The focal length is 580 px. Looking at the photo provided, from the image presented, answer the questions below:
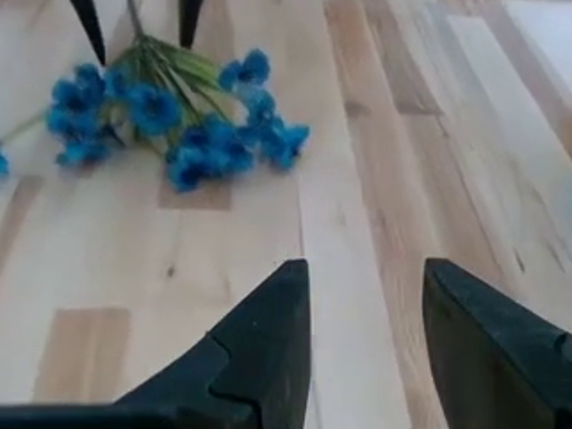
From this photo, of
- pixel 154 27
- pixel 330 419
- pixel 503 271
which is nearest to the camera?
pixel 330 419

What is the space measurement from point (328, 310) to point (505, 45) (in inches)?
15.02

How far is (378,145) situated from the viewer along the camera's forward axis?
42.8 centimetres

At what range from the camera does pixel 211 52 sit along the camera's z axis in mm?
496

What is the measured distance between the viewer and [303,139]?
40.4 cm

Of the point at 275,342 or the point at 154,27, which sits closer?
the point at 275,342

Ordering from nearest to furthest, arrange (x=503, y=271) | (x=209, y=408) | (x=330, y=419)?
(x=209, y=408) < (x=330, y=419) < (x=503, y=271)

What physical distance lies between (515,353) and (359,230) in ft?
0.976

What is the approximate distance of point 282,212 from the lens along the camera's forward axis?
0.370 m

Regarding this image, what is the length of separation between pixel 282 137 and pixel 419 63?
0.197m

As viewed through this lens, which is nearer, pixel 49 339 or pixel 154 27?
pixel 49 339

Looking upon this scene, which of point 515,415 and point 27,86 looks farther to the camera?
point 27,86

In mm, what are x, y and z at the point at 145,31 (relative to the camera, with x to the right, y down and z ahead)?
(-124, -163, 509)

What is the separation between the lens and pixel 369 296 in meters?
0.330

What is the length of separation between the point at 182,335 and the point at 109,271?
0.195ft

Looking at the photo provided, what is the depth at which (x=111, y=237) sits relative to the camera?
344 mm

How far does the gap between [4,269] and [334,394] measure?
190mm

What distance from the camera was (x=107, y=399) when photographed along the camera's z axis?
10.87 inches

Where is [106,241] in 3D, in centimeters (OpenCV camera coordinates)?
(-10.4, 1.5, 34.2)

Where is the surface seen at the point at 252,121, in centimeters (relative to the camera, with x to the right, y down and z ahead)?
(-2.2, -6.1, 37.5)

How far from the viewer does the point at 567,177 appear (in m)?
0.422

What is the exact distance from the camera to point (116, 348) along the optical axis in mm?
295

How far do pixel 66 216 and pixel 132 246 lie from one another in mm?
48
